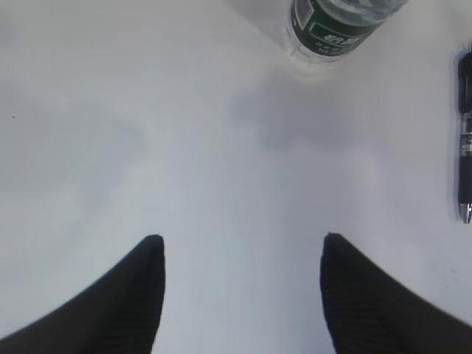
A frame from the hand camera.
How far apart are the fingertips and the bottle at (332, 26)? No need to be exact.
=> 152 millimeters, roughly.
Is 500 millimeters more than the distance from the fingertips to the pen at (464, 139)? Return a boolean.
=> True
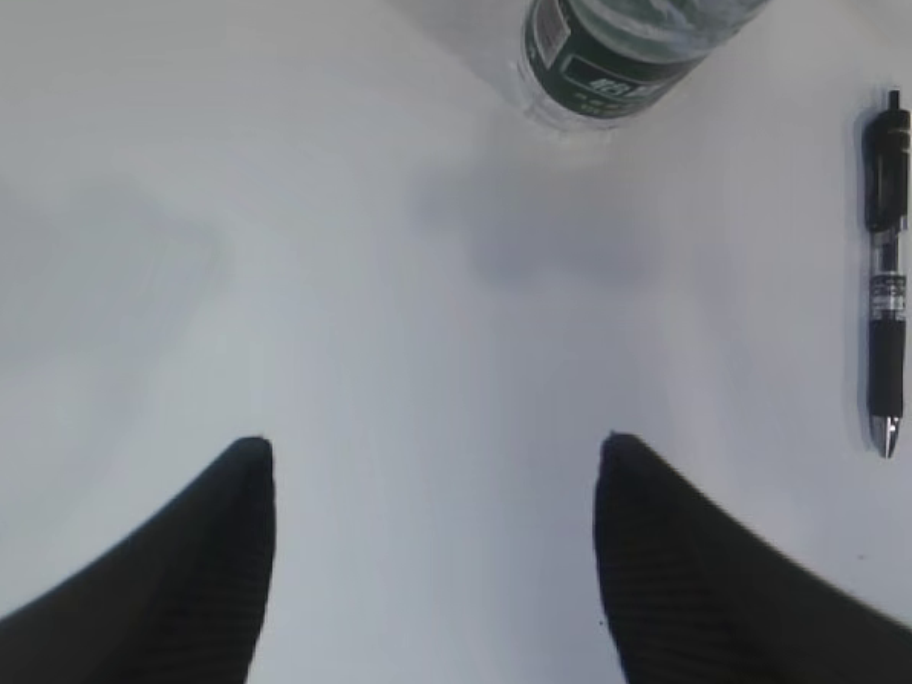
How far apart are the fingertips and the pen? No need to be exact.
=> 247 millimeters, roughly.
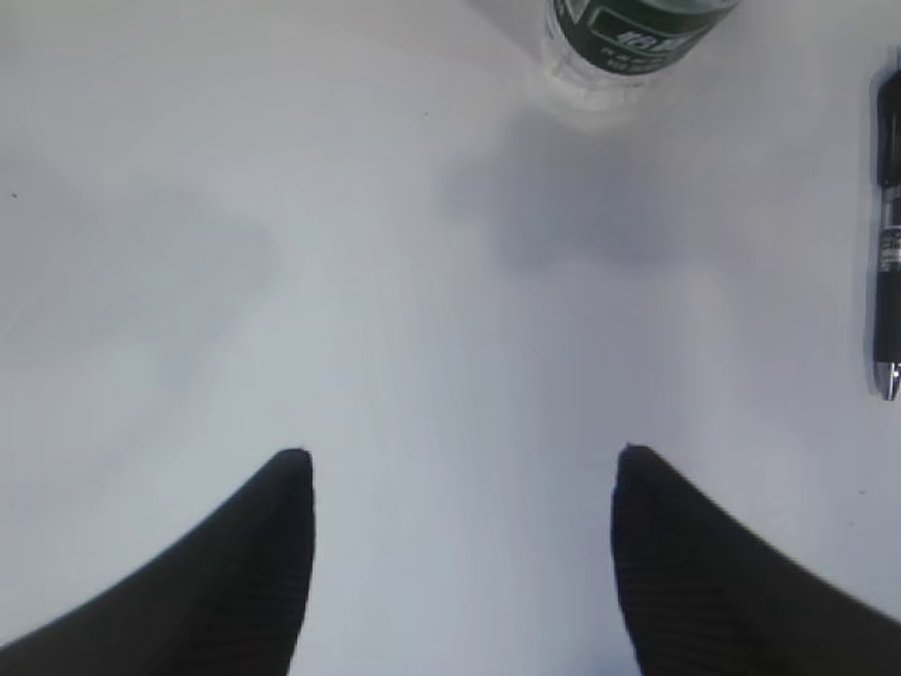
How far apart are the fingertips and the bottle at (620, 42)? No need to be exact.
=> 166 millimeters, roughly.
